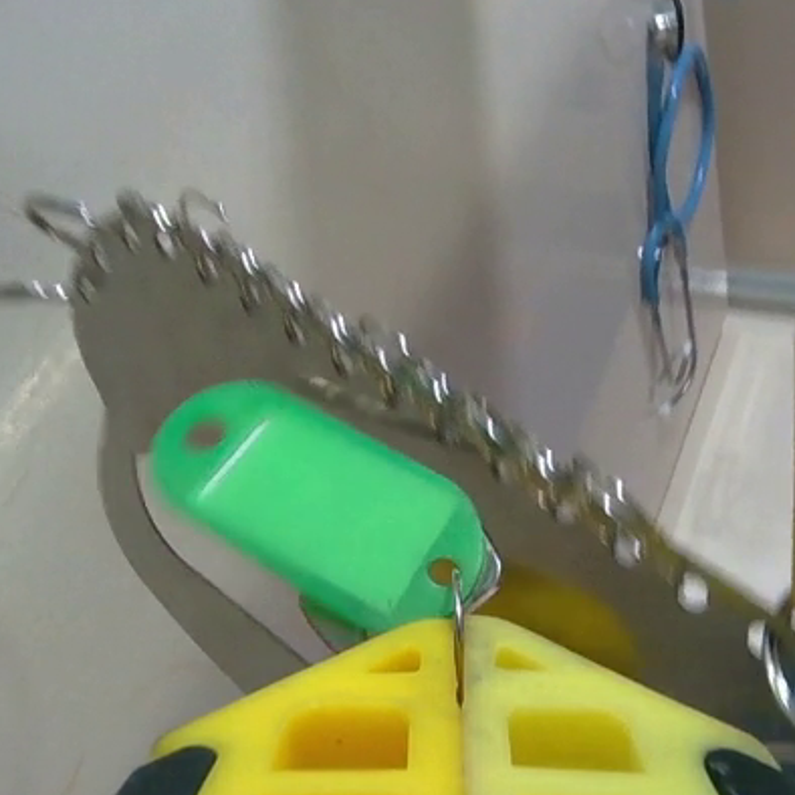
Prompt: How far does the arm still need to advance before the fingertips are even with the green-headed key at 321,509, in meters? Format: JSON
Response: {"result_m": 0.019}

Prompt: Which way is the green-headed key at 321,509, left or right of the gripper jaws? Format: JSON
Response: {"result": "left"}

